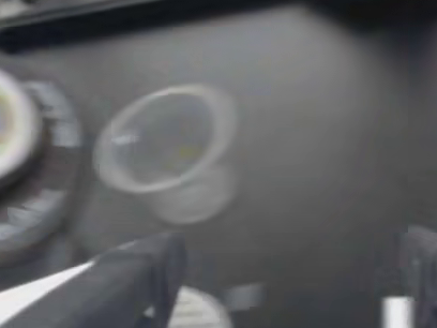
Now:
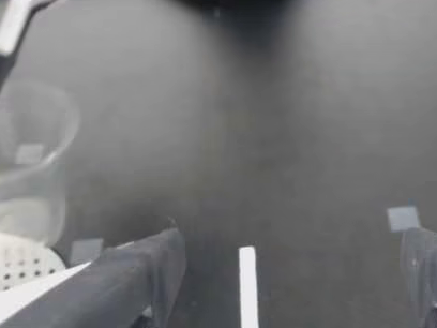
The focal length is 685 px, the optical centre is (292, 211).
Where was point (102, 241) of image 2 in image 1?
[259, 288]
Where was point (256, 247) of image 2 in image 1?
[411, 299]
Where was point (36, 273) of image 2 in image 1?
[201, 323]
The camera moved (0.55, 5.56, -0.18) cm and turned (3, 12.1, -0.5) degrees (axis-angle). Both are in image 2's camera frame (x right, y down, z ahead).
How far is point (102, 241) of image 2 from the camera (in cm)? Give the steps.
In image 1: (259, 288)
Lens distortion: small
With the camera's turn undone = (259, 288) rotated by (-3, -12.1, 0.5) degrees = (109, 327)
Disparity in y = 327 − 241 = 86 px
Pixels from centre = 327 − 211 = 116 px
Depth = (focal length × move down − pixels from centre × move ahead) ÷ disparity = (685 × 5.56 − 116 × (-0.18)) ÷ 86 = (3808.6 − (-20.88)) ÷ 86 = 3829.48 ÷ 86 = 44.5 cm
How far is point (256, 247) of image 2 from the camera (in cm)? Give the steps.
In image 1: (411, 299)
Lens distortion: small
With the camera's turn undone = (411, 299) rotated by (-3, -12.1, 0.5) degrees = (265, 335)
Disparity in y = 335 − 247 = 88 px
Pixels from centre = 335 − 211 = 124 px
Depth = (focal length × move down − pixels from centre × move ahead) ÷ disparity = (685 × 5.56 − 124 × (-0.18)) ÷ 88 = (3808.6 − (-22.32)) ÷ 88 = 3830.92 ÷ 88 = 43.5 cm
